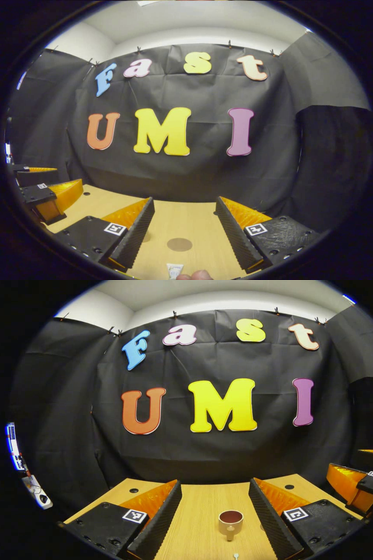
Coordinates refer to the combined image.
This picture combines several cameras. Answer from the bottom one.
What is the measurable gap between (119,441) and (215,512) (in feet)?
2.21

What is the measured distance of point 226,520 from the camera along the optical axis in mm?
284

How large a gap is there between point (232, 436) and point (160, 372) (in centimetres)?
55.5

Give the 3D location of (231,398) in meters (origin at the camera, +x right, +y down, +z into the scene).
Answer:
(0.221, -0.120, 0.643)

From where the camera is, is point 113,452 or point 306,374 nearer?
point 306,374

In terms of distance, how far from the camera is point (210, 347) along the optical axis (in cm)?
66.1

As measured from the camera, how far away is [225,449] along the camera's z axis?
65.5 cm

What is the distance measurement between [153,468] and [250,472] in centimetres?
54.1

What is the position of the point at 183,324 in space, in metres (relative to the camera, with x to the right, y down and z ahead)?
(-0.065, -0.722, 0.715)

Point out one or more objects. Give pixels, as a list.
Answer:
- lit screen [11,447]
- light wooden desk [196,534]

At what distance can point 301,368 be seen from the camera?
52.6 centimetres

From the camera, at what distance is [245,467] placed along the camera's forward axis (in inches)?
25.21

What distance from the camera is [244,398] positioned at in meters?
0.63

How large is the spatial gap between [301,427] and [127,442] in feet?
3.24

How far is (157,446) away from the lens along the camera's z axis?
2.371 ft

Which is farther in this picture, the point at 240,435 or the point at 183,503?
the point at 240,435

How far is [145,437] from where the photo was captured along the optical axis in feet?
2.41
